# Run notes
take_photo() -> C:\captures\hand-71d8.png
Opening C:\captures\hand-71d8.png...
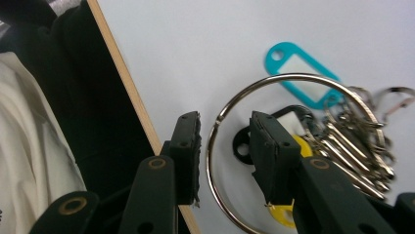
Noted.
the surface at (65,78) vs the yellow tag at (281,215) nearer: the yellow tag at (281,215)
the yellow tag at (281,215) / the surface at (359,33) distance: 115 millimetres
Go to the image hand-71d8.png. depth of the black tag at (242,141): 122 millimetres
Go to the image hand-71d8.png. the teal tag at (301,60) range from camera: 123 millimetres
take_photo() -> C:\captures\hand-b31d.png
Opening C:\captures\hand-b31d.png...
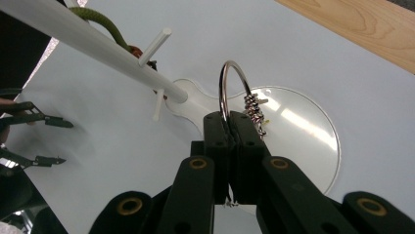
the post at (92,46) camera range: 149 millimetres
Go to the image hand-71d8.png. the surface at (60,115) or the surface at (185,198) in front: the surface at (185,198)
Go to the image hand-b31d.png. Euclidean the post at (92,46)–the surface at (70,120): 303 millimetres
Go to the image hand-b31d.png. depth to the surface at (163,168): 326 millimetres
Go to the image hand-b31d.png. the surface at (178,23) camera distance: 354 millimetres
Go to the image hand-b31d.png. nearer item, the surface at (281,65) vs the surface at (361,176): the surface at (361,176)
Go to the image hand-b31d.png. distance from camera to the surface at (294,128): 273 millimetres
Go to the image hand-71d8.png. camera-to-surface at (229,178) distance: 123 millimetres
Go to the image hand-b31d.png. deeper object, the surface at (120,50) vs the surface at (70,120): the surface at (70,120)
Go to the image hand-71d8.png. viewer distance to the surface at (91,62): 245 millimetres
